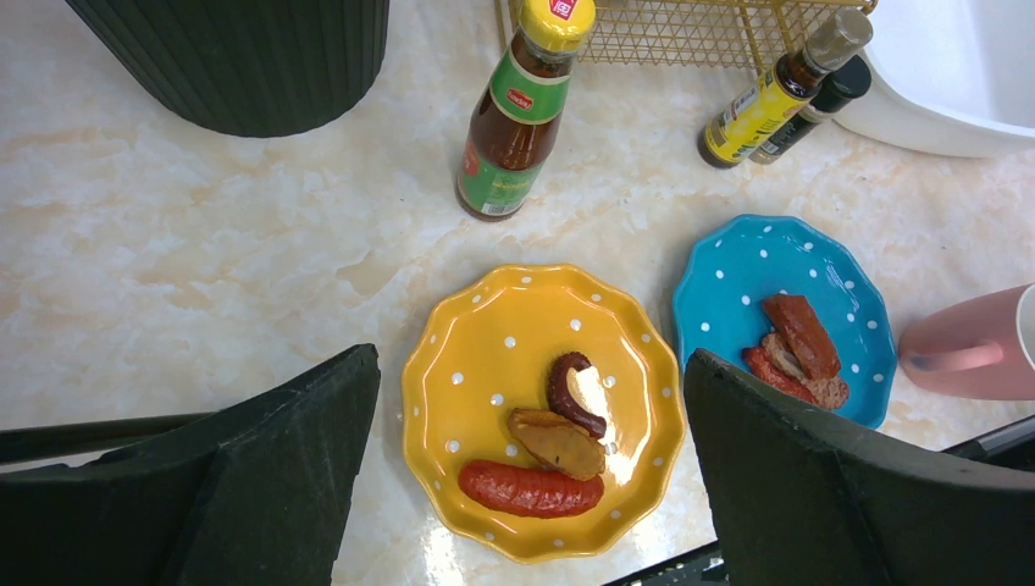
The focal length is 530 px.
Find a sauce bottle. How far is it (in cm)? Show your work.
Location: (515, 119)
Endpoints: (484, 93), (559, 117)
Size in the image = √((559 − 484)² + (117 − 93)²) = 79 px
Actual size ≈ 4.2 cm
Depth = focal length × actual size ÷ size in the image = 530 × 4.2 ÷ 79 = 28.2 cm
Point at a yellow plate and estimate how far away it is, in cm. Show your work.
Location: (537, 311)
Endpoints: (478, 541), (607, 285)
Size in the image = √((607 − 478)² + (541 − 285)²) = 287 px
Actual size ≈ 19.1 cm
Depth = focal length × actual size ÷ size in the image = 530 × 19.1 ÷ 287 = 35.3 cm
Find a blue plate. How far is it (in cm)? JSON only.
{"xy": [767, 256], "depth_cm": 43.8}
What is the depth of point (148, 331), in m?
0.33
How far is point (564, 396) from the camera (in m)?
0.35
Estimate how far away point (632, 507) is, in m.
0.35
